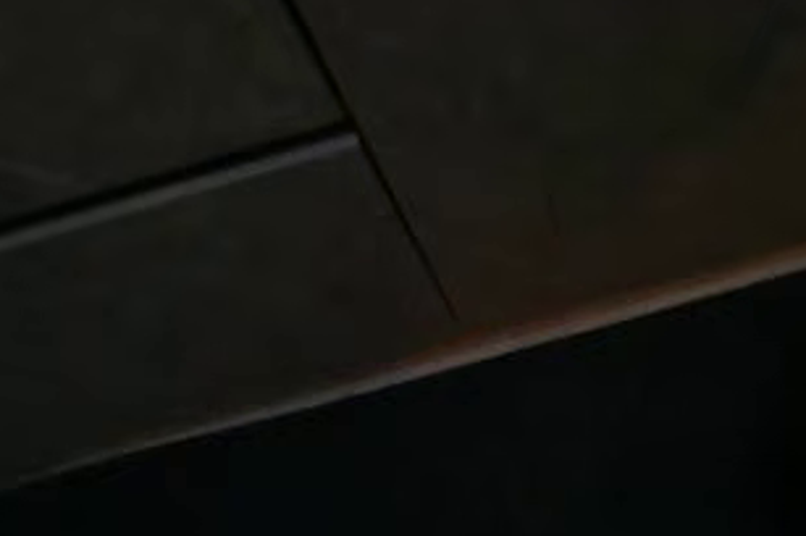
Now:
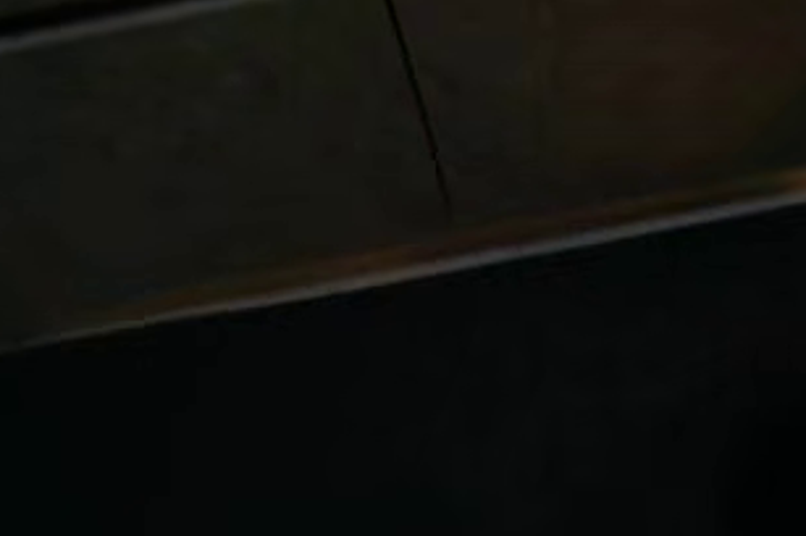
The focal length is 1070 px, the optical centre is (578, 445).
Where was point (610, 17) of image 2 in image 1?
[597, 147]
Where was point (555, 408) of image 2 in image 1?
[576, 496]
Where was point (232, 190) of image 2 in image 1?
[235, 334]
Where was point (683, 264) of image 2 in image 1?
[693, 339]
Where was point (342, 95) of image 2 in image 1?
[336, 245]
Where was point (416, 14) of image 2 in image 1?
[402, 170]
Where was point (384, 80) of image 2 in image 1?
[377, 227]
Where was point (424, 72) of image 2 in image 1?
[415, 216]
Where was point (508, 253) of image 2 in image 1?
[516, 344]
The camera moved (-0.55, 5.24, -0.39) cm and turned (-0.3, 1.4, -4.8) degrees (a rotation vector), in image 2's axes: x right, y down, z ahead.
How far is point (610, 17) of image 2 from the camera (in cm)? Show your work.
Same point in image 1: (597, 147)
Lens distortion: small
With the camera's turn undone = (597, 147) rotated by (0.3, -1.4, 4.8) degrees = (596, 143)
Parallax in y = 143 - 17 = 126 px
Pixels from centre = 143 - 445 = -302 px
Depth = (focal length · move down - pixels from centre · move ahead) / parallax = (1070 · 5.24 - (-302) · (-0.39)) / 126 = (5606.8 - 117.78) / 126 = 5489.02 / 126 = 43.6 cm
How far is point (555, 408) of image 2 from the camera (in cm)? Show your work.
Same point in image 1: (576, 496)
Lens distortion: small
With the camera's turn undone = (576, 496) rotated by (0.3, -1.4, 4.8) degrees = (546, 489)
Parallax in y = 489 - 408 = 81 px
Pixels from centre = 489 - 445 = 44 px
Depth = (focal length · move down - pixels from centre · move ahead) / parallax = (1070 · 5.24 - 44 · (-0.39)) / 81 = (5606.8 - (-17.16)) / 81 = 5623.96 / 81 = 69.4 cm
